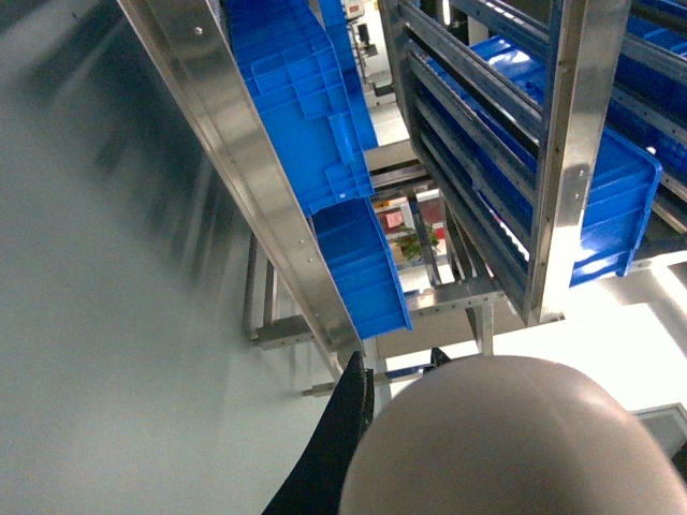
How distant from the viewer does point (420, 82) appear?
5.069ft

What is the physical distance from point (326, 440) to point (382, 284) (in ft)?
3.205

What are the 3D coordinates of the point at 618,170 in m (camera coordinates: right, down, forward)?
(0.535, -0.199, 0.869)

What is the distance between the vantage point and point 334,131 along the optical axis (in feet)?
2.491

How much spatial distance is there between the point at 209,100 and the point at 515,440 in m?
0.663

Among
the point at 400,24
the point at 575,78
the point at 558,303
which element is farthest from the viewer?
the point at 400,24

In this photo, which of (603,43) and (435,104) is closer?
(603,43)

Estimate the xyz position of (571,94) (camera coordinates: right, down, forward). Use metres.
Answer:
(0.343, -0.274, 0.679)

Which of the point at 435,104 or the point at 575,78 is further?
the point at 435,104

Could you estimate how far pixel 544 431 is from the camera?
7.0 cm

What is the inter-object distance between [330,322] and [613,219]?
680 millimetres

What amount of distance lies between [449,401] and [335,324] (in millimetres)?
1009

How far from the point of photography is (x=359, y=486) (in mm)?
74

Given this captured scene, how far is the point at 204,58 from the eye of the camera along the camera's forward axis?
58.6 cm

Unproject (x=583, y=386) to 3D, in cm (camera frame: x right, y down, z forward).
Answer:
(4.1, 2.1, 7.8)

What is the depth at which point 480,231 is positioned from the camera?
136.5 centimetres

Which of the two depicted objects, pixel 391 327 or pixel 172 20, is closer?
pixel 172 20

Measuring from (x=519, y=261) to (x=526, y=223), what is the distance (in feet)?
0.443

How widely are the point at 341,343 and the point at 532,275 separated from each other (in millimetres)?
504

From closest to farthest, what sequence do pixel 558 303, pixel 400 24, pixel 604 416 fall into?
pixel 604 416, pixel 558 303, pixel 400 24

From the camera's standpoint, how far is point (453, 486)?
6.7 centimetres

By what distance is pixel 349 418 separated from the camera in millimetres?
90

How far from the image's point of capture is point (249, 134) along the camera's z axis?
2.209 feet
